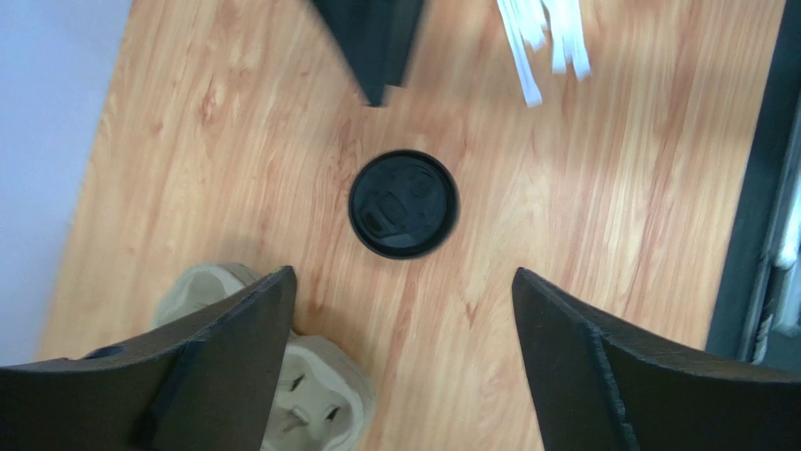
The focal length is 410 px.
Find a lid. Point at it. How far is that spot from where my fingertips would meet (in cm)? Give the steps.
Where the fingertips would meet: pixel (404, 281), depth ≈ 14.9 cm
Lid: pixel (404, 205), depth ≈ 31.1 cm
Forward = object depth − fingertip depth = 31.1 − 14.9 = 16.2 cm
Right of the fingertips ≈ -0.1 cm
Down from the fingertips ≈ -3.7 cm
Distance = √(forward² + right² + down²) = √(16.2² + (-0.1)² + (-3.7)²) = 16.6 cm
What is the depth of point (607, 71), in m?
0.396
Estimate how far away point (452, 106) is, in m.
0.420
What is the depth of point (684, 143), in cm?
37.8
